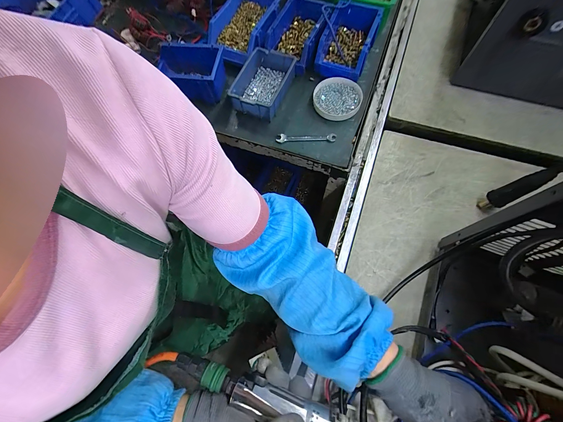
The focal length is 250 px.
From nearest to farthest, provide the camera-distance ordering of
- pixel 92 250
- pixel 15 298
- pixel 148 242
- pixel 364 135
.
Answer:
pixel 15 298 < pixel 92 250 < pixel 148 242 < pixel 364 135

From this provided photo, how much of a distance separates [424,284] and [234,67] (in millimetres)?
587

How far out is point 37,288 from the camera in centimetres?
15.1

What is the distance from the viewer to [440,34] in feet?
2.111

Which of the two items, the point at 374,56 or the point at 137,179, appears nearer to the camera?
the point at 137,179

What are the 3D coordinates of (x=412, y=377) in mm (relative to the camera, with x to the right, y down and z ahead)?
(136, 173, 261)

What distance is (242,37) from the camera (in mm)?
571

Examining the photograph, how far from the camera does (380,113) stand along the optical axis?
1.869 feet

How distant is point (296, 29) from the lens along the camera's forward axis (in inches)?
23.17

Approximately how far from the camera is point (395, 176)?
50.8 cm

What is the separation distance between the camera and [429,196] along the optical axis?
1.597ft

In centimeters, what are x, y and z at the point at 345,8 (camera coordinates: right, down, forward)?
(15.1, -47.2, 58.5)

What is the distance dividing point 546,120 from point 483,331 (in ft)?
1.490

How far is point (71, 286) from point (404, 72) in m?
0.733

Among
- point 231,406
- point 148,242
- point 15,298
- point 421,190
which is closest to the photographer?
point 15,298

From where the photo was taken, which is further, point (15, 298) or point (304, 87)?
point (304, 87)

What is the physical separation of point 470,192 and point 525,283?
186 mm

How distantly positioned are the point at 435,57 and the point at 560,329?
628 mm

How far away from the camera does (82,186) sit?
0.156 meters

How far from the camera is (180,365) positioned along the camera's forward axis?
0.284 m

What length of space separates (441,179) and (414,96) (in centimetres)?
20.8

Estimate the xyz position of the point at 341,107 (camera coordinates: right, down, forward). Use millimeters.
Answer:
(131, -227, 547)
